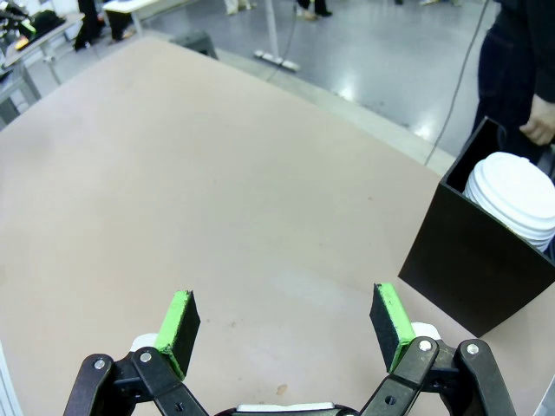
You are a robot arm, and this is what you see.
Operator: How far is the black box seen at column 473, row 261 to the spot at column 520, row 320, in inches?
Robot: ~5.7 in
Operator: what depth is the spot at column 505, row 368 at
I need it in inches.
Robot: ~8.9 in
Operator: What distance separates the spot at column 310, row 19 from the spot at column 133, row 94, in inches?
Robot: ~121.1 in
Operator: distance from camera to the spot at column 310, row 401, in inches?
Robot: ~9.6 in
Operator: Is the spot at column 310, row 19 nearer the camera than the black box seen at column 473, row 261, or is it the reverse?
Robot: the black box seen at column 473, row 261
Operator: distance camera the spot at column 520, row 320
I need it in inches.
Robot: ~9.9 in
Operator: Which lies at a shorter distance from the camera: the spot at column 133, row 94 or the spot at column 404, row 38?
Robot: the spot at column 133, row 94
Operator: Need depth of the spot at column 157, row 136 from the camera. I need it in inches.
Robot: ~19.2 in
